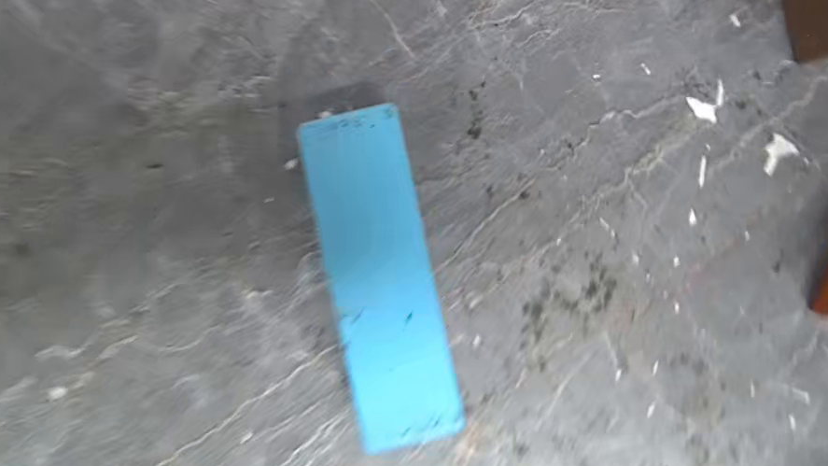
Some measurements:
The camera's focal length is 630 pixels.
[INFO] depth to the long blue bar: 0.17 metres.
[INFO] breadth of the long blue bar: 0.03 metres.
